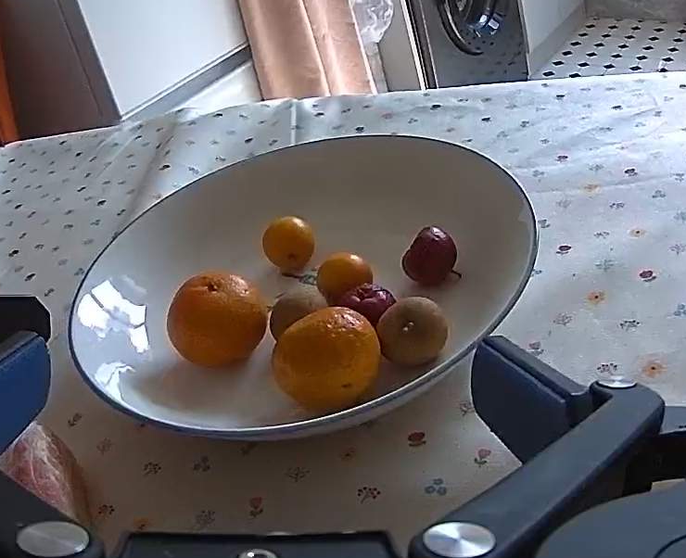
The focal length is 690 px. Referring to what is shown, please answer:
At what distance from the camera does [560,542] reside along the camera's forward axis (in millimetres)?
60

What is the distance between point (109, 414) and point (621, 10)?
9.045 feet

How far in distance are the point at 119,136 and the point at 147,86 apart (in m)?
0.579

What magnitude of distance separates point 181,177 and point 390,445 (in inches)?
10.82

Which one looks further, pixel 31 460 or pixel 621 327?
pixel 621 327

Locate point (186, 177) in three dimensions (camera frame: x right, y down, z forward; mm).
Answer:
(-106, -68, 457)

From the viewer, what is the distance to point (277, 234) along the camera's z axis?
0.334m

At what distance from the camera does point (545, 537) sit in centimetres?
6.6

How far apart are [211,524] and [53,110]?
1092mm

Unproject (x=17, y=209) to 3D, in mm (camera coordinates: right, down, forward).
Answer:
(-251, -49, 492)

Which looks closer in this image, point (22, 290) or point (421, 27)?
point (22, 290)

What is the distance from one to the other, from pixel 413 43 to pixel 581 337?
59.66 inches

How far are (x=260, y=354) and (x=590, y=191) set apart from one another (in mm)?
188

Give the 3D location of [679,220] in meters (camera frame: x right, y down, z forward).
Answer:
(0.162, -0.023, 0.304)

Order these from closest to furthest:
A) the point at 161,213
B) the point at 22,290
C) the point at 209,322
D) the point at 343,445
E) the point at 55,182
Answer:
the point at 343,445, the point at 209,322, the point at 161,213, the point at 22,290, the point at 55,182

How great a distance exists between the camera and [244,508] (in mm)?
237

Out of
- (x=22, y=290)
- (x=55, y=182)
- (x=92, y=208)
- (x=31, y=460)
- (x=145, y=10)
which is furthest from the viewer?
(x=145, y=10)

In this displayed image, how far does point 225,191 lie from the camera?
0.368 meters

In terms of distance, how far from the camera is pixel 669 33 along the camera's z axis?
2.286m

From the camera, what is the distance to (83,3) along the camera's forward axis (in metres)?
0.963

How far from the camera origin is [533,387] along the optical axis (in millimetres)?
112

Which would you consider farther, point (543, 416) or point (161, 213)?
point (161, 213)

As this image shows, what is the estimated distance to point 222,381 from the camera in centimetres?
28.8
